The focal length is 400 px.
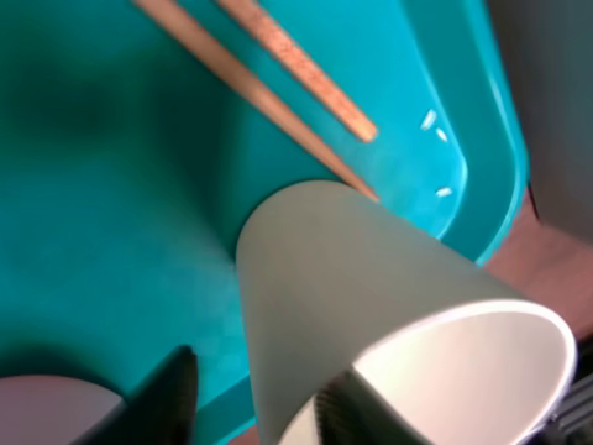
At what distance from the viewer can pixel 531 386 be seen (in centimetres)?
10.5

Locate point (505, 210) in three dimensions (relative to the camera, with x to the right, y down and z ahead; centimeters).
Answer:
(8.1, -0.5, 16.3)

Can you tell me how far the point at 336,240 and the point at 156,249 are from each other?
68 mm

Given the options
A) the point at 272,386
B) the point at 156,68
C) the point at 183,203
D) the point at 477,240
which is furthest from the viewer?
the point at 477,240

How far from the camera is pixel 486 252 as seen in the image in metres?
0.17

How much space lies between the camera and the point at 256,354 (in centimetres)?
10.1

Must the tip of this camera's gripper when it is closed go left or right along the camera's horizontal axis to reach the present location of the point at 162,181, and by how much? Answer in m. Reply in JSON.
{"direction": "left", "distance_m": 0.033}

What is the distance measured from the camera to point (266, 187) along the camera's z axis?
139 millimetres

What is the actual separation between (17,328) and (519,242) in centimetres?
22.3

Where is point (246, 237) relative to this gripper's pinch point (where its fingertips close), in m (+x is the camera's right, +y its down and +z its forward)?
(-0.007, -0.029, 0.043)

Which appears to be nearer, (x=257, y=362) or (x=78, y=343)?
(x=257, y=362)

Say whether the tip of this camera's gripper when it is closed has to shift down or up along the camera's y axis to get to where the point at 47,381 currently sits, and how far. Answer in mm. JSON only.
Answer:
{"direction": "down", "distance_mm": 28}

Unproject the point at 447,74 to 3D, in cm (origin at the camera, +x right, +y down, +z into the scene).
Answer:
(4.8, -4.8, 13.4)

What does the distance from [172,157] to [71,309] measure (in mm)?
70

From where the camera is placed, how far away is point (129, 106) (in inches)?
4.37

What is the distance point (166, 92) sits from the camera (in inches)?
4.42

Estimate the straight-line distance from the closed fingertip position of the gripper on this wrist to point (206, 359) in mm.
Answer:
88

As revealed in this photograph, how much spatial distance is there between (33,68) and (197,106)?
0.04 meters

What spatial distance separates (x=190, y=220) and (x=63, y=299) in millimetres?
55

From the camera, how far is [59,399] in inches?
5.57

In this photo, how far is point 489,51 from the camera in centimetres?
12.2

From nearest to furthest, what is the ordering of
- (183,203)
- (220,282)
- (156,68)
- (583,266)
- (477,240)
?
1. (156,68)
2. (183,203)
3. (220,282)
4. (477,240)
5. (583,266)

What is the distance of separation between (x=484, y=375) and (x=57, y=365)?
0.491 feet

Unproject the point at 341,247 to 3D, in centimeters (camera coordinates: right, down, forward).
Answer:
(1.1, 0.6, 10.2)

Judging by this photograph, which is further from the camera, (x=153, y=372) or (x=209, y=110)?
(x=153, y=372)

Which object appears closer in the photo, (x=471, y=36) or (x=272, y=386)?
(x=272, y=386)

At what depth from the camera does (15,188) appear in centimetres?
11.2
